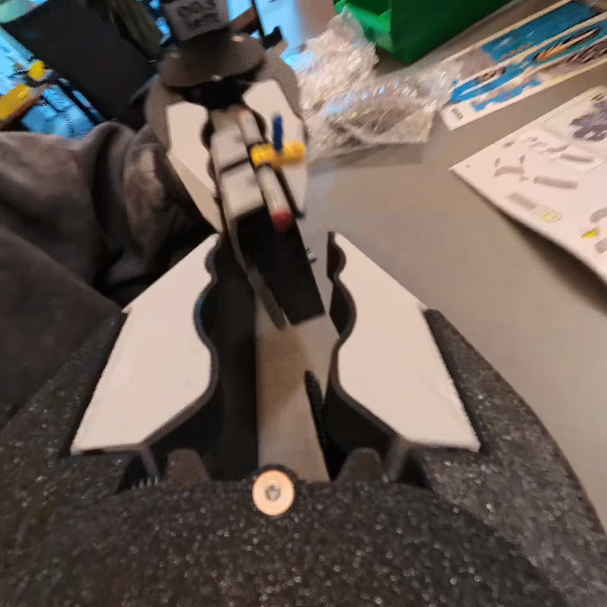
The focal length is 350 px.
3D dist the assembly near (285, 269) to the point at (337, 353) - 9 cm
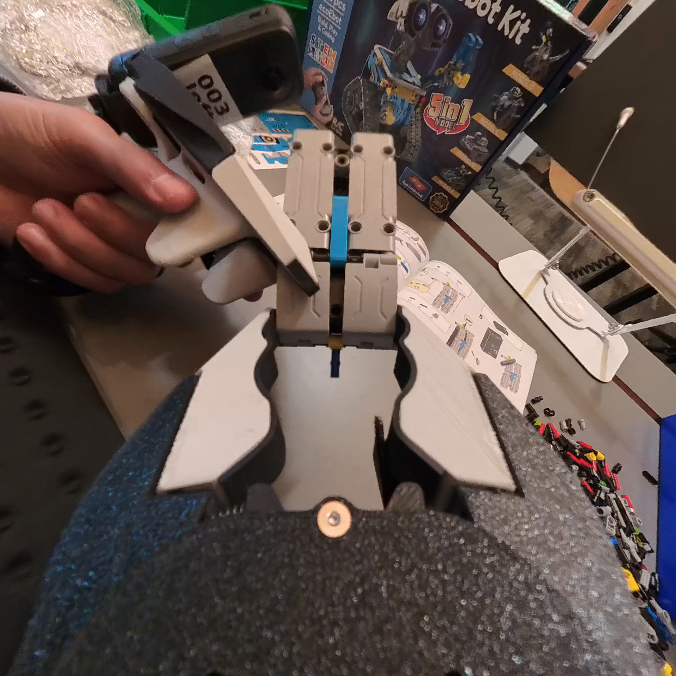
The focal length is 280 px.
3D dist the grey brick assembly near (338, 234) to the point at (539, 208) - 361 cm
